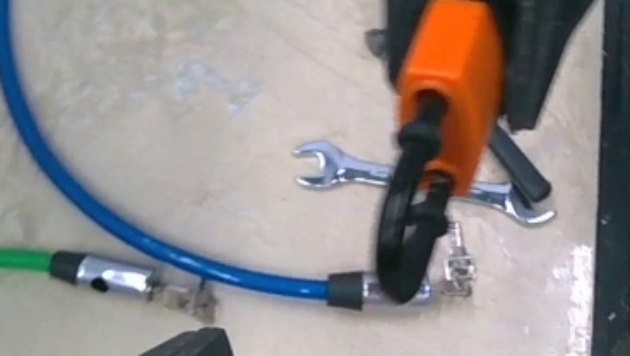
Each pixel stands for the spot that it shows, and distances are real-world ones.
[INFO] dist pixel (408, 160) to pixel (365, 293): 0.289 m
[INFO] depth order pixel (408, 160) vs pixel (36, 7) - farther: Pixel (36, 7)
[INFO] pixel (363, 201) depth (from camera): 0.481 m
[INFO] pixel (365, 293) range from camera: 0.432 m
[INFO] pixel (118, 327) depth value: 0.452 m
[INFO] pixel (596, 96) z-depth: 0.509 m
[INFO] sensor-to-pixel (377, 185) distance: 0.484 m
